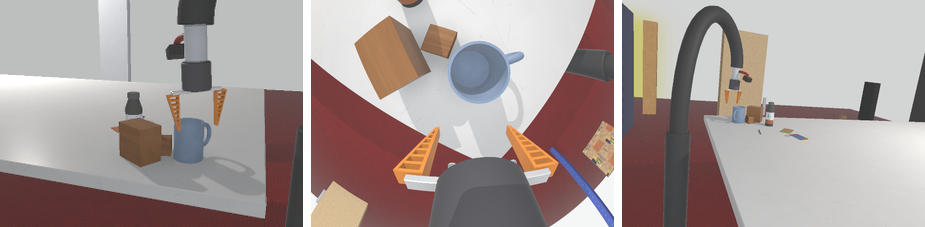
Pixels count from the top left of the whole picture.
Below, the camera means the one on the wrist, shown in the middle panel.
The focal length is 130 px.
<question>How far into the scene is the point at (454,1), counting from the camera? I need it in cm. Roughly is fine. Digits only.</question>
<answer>16</answer>
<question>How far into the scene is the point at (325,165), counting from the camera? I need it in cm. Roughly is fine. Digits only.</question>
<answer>105</answer>
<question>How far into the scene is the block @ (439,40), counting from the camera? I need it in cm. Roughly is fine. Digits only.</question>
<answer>16</answer>
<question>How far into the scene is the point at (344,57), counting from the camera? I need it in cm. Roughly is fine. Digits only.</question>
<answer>18</answer>
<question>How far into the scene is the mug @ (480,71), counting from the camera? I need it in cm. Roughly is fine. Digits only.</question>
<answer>21</answer>
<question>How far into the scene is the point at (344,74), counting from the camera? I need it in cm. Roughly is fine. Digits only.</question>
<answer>19</answer>
